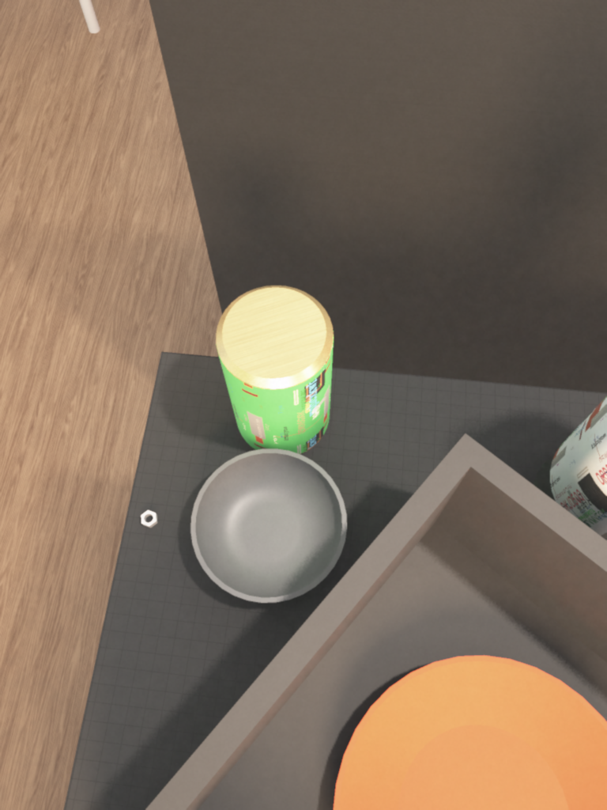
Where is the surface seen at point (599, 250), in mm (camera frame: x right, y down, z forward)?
(267, -139, 634)

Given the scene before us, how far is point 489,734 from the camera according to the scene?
1.353 ft

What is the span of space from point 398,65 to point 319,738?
17.14 inches

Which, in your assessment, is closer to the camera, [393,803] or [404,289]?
[393,803]

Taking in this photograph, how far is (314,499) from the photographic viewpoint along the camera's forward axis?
1.539 ft

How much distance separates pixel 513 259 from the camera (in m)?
0.66

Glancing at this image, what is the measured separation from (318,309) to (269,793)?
27.9 cm

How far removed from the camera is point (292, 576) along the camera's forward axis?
45.2cm

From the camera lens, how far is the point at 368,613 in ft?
1.46

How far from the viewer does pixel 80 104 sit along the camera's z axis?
1714 mm

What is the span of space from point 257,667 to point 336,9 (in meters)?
0.42

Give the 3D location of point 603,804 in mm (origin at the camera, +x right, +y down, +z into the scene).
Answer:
(166, 221, 390)

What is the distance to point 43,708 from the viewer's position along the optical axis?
117.8 cm

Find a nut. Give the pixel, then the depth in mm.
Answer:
(152, 522), 469 mm

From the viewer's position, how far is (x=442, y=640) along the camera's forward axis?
1.434ft

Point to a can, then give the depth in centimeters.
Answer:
(277, 367), 38.3 centimeters

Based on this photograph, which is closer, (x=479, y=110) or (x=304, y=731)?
(x=304, y=731)

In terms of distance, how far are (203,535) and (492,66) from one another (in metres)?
0.36
